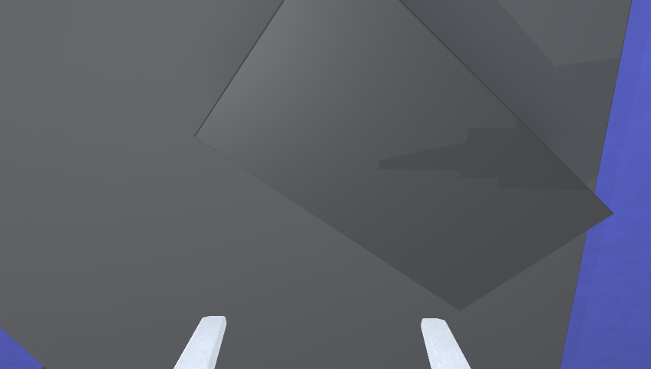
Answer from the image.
[request] Estimate the camera's range to the box @ (x=398, y=147).
[A] 3.3 in
[B] 33.0 in
[C] 7.1 in
[D] 15.3 in
[reply] C
[request] Need to know if pixel (x=57, y=263) is further from the camera than pixel (x=626, y=114).
[A] No
[B] Yes
[reply] A
[request] How far into the scene is pixel (x=200, y=207), counting from the camera?
[A] 11.9 in
[B] 3.0 in
[C] 6.0 in
[D] 1.5 in
[reply] A
[request] Where along the depth axis is pixel (x=110, y=116), counting from the camera?
[A] 5.0 in
[B] 10.2 in
[reply] B
[request] Which is farther away in this picture, pixel (x=35, y=179) or pixel (x=162, y=300)?
[A] pixel (x=162, y=300)
[B] pixel (x=35, y=179)
[reply] A
